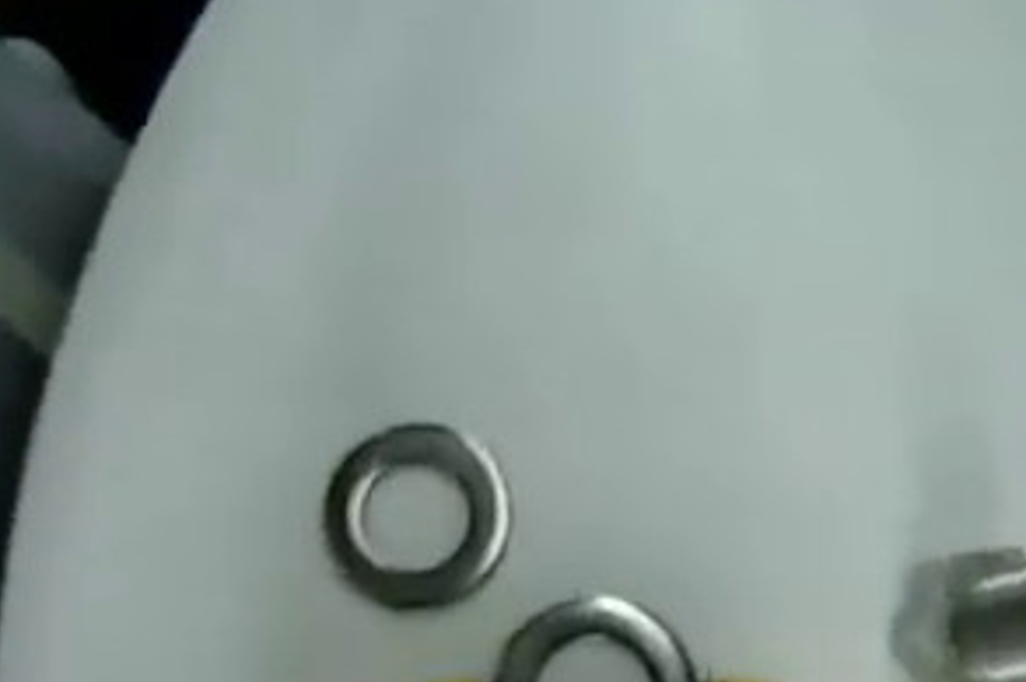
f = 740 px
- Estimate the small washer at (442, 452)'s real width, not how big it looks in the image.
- roughly 0.035 m
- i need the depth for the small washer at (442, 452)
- roughly 0.142 m
